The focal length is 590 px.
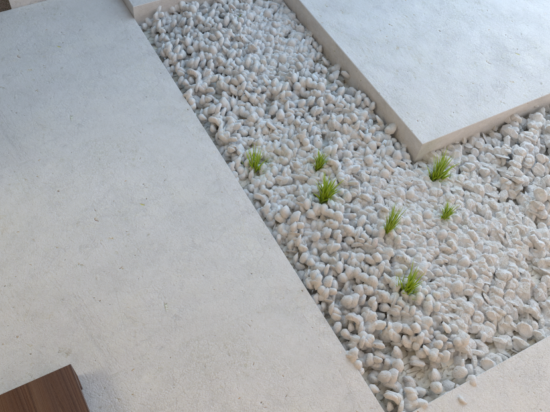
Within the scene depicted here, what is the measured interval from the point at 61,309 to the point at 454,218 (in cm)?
144

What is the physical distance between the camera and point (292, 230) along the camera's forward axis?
2087mm

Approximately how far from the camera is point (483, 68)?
8.55ft

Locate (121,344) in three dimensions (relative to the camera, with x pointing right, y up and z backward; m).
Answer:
(-0.48, -0.43, -1.78)

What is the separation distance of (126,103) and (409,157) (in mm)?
1153

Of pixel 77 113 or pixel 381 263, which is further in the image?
pixel 77 113

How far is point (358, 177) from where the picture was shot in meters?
2.30

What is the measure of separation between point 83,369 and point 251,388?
51 cm

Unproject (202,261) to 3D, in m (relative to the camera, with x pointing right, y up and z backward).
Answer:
(-0.25, -0.19, -1.99)

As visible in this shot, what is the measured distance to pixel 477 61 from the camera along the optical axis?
2.63 m

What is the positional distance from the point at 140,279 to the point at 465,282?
1121 mm

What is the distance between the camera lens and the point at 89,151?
2219 millimetres

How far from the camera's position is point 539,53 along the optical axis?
2701 millimetres

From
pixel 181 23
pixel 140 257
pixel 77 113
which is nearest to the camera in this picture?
pixel 140 257

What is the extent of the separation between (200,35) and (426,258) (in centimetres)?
138

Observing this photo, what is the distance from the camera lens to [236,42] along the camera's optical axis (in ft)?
8.74

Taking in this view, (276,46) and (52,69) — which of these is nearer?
(52,69)

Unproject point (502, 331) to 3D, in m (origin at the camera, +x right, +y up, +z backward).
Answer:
(0.77, -0.43, -1.99)

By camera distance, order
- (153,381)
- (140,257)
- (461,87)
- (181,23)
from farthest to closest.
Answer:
(181,23) > (461,87) > (140,257) > (153,381)

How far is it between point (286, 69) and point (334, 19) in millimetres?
333

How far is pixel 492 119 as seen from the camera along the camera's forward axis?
2.47 meters

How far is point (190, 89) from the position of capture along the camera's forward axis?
7.94ft

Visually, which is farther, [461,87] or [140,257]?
[461,87]
